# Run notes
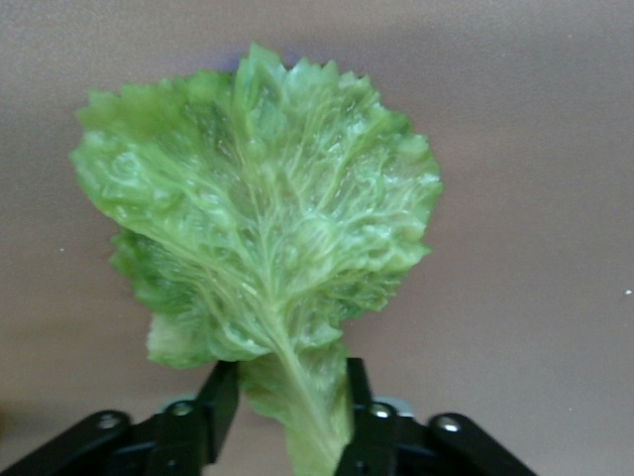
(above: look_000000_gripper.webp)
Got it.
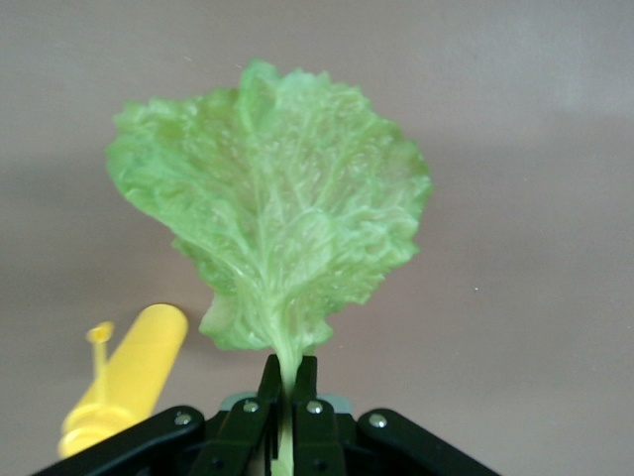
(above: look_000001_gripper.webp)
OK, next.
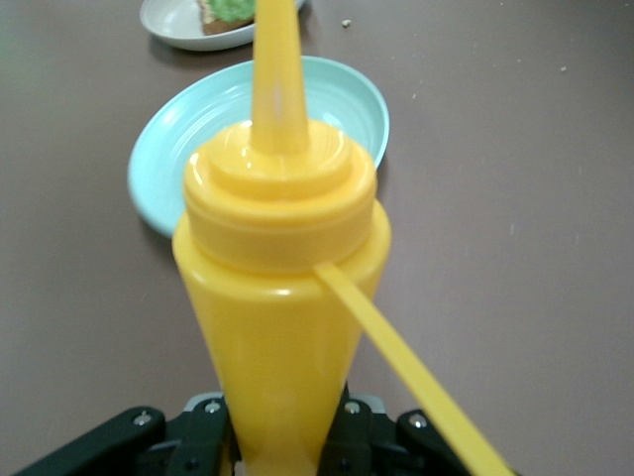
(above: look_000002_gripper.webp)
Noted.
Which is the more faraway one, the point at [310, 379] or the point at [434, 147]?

point at [434, 147]

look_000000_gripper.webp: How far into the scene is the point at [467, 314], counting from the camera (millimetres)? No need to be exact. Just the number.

174

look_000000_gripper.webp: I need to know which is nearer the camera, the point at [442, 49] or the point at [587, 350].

point at [442, 49]

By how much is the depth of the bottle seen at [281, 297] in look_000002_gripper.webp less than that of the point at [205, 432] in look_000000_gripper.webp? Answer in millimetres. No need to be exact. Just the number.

40

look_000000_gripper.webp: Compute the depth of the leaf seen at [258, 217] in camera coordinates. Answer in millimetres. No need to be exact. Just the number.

116

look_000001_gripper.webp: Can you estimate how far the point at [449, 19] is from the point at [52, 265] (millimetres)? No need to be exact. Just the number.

409

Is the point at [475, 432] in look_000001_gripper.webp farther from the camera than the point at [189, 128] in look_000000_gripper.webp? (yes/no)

yes

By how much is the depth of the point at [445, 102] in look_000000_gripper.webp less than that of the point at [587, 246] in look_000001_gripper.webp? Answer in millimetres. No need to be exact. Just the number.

259

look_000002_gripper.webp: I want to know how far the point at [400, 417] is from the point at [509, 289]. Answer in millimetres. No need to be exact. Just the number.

142

